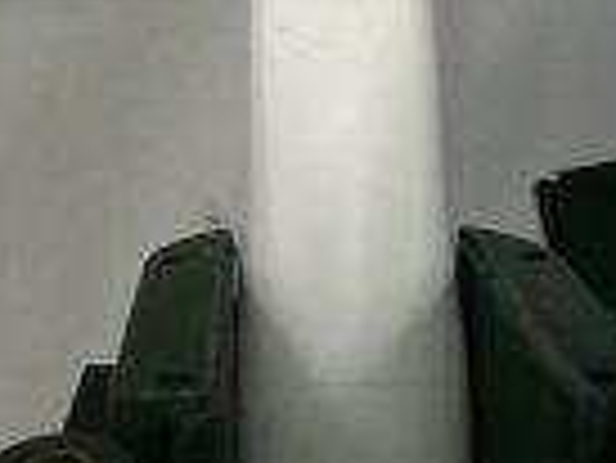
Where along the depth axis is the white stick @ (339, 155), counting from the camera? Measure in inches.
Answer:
3.2
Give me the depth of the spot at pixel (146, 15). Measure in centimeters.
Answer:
16.9
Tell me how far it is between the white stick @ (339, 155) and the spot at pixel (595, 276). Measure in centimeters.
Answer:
5.1
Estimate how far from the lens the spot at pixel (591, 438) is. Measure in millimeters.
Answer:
65
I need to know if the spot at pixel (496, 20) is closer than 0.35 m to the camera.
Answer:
Yes.
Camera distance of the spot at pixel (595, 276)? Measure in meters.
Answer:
0.119
